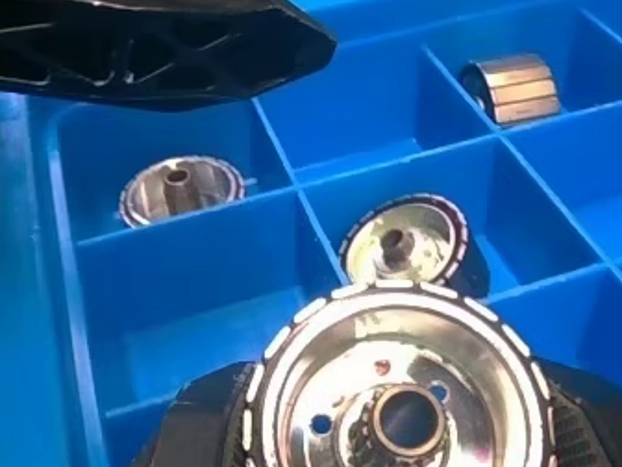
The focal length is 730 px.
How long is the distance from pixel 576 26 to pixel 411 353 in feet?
0.607

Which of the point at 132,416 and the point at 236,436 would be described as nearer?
the point at 236,436

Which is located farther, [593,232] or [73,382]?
[593,232]

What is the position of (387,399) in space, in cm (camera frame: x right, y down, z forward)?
(0.9, 1.9, 8.0)

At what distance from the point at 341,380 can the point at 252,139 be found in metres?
0.138

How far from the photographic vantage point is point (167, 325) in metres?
0.194

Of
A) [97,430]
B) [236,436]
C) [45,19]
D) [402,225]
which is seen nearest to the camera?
[236,436]

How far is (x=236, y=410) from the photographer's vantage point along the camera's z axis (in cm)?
8.1

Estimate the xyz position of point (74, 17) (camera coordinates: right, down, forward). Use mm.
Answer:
(-33, -30, 105)

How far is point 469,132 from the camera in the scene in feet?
0.689

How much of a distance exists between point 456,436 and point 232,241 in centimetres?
11.1

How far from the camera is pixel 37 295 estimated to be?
13.9 cm

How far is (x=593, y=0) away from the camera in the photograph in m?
0.235

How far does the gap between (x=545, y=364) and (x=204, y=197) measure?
4.91 inches

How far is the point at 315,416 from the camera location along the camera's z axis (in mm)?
84

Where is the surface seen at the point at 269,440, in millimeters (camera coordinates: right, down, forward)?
(-5, 23, 80)

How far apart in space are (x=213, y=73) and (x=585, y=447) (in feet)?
0.275

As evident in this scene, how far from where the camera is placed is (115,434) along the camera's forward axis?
0.430ft

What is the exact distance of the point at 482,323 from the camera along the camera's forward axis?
0.281 feet

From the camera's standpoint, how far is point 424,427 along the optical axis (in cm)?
7.9

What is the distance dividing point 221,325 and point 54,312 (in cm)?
6.2

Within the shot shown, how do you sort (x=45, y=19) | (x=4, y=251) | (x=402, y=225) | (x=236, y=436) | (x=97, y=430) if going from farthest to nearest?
(x=402, y=225), (x=4, y=251), (x=97, y=430), (x=45, y=19), (x=236, y=436)

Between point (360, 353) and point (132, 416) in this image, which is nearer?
point (360, 353)
